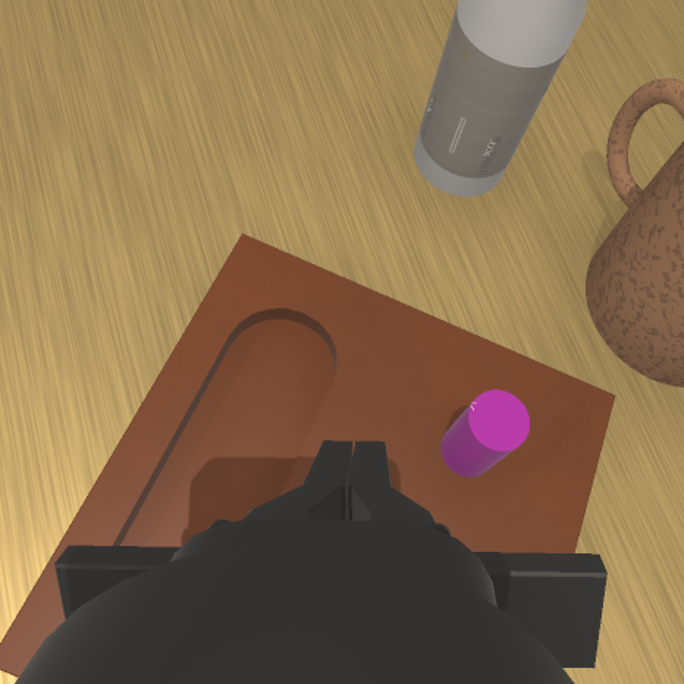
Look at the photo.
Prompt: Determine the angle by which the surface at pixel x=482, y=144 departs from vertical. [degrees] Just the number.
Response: 0

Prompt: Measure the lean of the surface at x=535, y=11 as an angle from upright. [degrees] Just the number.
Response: 21

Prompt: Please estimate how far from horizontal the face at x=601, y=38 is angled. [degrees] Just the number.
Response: 0

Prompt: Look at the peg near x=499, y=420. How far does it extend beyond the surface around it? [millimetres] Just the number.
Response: 40

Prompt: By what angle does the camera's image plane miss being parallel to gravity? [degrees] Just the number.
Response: 66

